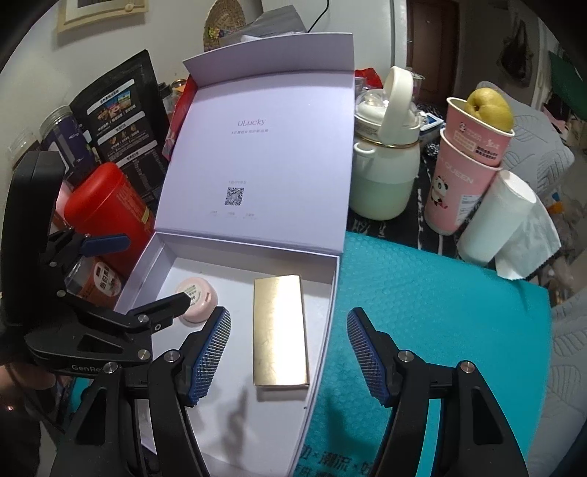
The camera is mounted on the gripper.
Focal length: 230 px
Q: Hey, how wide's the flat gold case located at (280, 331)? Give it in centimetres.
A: roughly 4.5 centimetres
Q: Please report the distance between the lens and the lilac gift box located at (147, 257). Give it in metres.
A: The lilac gift box located at (147, 257) sits about 0.236 metres away.
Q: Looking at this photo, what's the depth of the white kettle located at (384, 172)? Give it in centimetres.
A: Estimated at 21.7 centimetres.
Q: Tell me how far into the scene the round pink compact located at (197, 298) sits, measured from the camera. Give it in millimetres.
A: I'd say 223 millimetres.
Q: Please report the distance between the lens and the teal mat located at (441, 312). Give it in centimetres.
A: About 19.7 centimetres from the camera.
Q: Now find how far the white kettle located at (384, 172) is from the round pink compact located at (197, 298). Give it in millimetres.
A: The distance is about 241 millimetres.
